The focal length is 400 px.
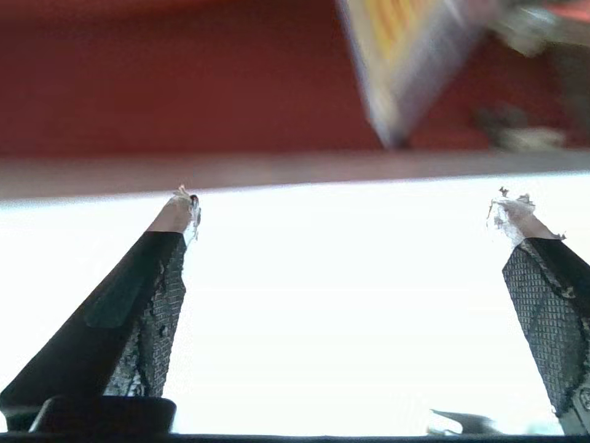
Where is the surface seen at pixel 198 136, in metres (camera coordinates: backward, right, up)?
(-0.245, -0.059, 0.052)

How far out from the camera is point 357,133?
0.275 meters

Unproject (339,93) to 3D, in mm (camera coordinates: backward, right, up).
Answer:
(-279, 31, 90)

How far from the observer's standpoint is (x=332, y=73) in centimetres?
28.1

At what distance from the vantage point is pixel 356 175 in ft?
0.765

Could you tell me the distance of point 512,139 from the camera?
0.913 ft

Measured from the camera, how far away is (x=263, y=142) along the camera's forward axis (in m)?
0.253

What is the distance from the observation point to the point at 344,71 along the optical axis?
11.17 inches

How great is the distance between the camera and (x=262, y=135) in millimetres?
254

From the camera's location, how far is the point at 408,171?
9.48 inches

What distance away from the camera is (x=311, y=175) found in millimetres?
230

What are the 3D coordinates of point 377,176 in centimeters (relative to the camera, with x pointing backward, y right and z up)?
(-23.7, 4.9, 2.7)
